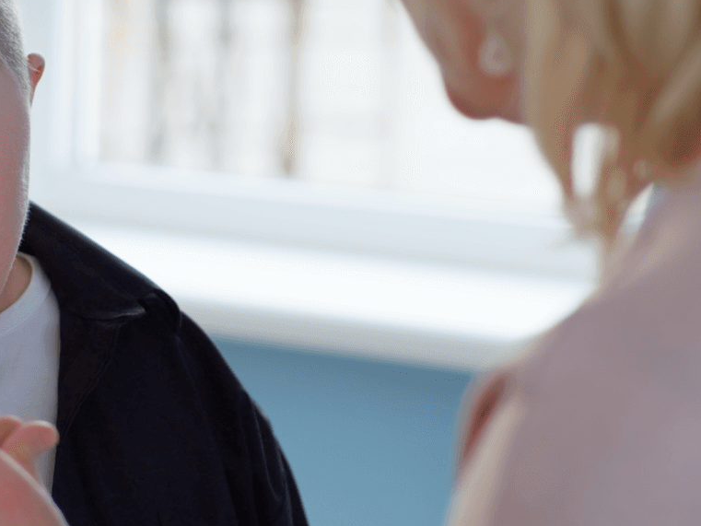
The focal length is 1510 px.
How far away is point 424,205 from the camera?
2.18 m

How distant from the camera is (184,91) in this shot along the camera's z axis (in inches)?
89.7

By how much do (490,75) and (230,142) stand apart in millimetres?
1596

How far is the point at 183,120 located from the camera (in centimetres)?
229

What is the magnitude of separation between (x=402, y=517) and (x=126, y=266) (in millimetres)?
803

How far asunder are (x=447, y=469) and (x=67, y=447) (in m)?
0.85

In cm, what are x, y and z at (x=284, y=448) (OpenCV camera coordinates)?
(-9, 24, 194)

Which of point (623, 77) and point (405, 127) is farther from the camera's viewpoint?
point (405, 127)

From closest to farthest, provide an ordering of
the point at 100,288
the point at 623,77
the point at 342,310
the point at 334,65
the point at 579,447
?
the point at 579,447 < the point at 623,77 < the point at 100,288 < the point at 342,310 < the point at 334,65

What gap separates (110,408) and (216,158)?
1.20 metres

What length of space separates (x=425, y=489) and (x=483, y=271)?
0.38 meters

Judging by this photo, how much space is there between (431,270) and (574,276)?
0.19 m

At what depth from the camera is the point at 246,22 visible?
7.27ft

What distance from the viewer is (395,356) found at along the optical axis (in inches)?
70.8

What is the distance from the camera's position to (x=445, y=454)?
6.12 feet

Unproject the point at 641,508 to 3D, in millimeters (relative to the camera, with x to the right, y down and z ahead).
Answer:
(98, 84, 534)

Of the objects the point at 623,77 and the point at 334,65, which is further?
the point at 334,65

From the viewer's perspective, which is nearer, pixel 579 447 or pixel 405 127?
pixel 579 447

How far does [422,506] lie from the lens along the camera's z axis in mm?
1874

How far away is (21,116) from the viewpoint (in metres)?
1.08

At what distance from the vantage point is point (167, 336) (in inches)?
45.6

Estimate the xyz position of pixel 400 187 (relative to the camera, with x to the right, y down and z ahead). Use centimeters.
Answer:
(7, -11, 223)

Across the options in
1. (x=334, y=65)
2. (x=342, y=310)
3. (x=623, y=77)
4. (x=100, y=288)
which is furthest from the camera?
(x=334, y=65)
